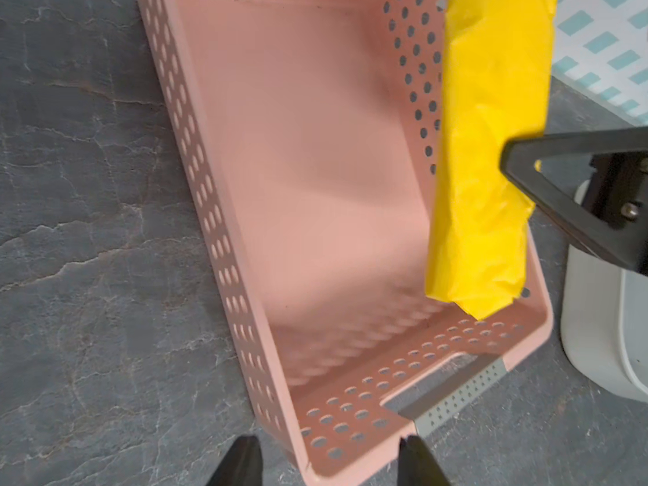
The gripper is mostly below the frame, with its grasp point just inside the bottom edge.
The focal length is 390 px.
[INFO] L/R of the pink basket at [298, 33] w.r.t. gripper: Left
[INFO] the pink basket z-depth: 30.2 centimetres
[INFO] the pink basket vertical misalignment, end effector frame: Up: 8.5 centimetres
